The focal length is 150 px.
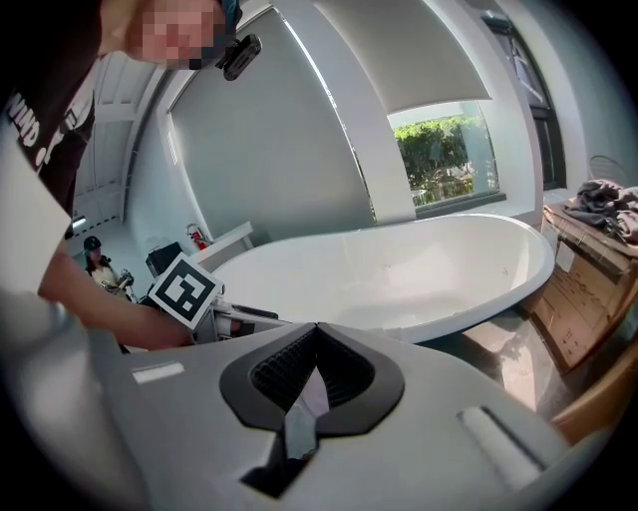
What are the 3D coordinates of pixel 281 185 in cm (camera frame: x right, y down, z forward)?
(-27.1, -45.7, 98.3)

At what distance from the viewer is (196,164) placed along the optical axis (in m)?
1.091

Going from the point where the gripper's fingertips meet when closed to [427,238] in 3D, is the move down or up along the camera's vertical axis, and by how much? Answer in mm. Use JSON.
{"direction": "up", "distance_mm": 115}

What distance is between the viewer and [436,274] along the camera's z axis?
25.70 inches

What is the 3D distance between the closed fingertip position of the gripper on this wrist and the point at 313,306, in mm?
795

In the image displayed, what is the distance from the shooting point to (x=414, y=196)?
0.931m

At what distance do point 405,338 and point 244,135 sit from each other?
1386mm

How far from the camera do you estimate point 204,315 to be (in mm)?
143

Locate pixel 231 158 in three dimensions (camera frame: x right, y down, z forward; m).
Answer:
(-0.704, -0.735, 0.984)

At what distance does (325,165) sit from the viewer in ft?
2.806

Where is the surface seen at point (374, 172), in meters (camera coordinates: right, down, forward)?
(0.259, -0.380, 0.658)

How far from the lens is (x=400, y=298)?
29.54 inches

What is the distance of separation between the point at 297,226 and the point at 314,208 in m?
0.191

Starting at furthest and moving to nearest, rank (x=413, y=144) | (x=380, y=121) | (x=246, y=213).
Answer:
(x=246, y=213), (x=413, y=144), (x=380, y=121)

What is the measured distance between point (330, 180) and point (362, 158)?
27.9 centimetres

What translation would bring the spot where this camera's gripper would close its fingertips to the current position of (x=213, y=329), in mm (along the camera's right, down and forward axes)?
(-123, 43, 43)

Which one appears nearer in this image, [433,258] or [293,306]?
[433,258]

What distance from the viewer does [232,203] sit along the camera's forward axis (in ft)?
3.808

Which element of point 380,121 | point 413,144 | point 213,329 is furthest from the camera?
point 413,144

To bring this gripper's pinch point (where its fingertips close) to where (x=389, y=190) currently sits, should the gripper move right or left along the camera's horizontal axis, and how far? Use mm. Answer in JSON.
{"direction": "right", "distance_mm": 342}

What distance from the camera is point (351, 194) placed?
890mm

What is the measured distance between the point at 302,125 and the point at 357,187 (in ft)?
1.720

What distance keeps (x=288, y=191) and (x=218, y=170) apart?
2.344 feet

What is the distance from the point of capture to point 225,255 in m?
0.829

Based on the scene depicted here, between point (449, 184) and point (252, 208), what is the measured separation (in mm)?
1483

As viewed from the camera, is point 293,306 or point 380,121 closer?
point 380,121
